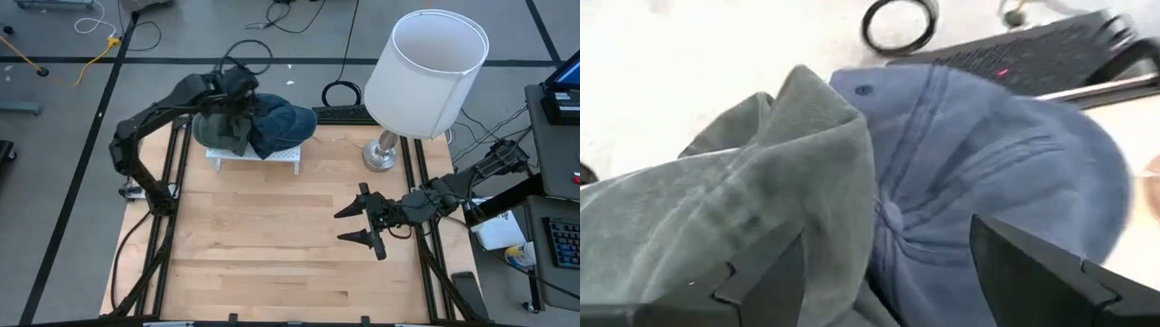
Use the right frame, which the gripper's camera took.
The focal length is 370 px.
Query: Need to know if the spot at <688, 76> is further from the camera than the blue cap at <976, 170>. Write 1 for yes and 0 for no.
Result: 1
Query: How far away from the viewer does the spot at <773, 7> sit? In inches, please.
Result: It's about 58.0 inches away.
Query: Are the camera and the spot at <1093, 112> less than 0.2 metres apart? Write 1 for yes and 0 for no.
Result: 0
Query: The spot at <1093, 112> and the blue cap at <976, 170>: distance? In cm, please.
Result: Straight line: 40.5 centimetres.
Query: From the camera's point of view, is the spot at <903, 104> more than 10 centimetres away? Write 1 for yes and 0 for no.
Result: 1
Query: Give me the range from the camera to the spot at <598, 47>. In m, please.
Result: The spot at <598, 47> sits about 1.323 metres away.
